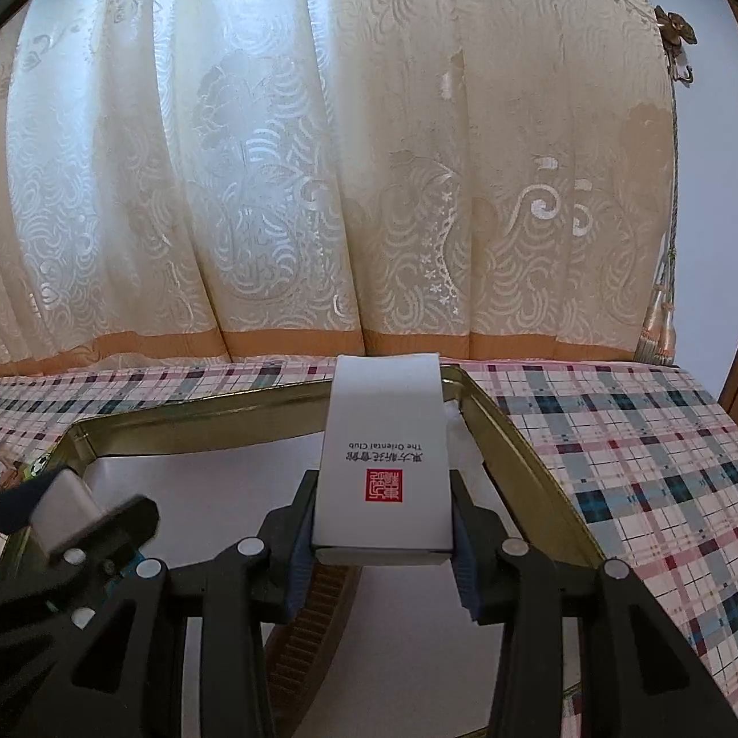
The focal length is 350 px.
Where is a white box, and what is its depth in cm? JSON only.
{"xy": [383, 496], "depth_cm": 10.0}
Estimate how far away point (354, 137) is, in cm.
23.0
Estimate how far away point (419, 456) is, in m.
0.11
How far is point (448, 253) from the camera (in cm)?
27.7
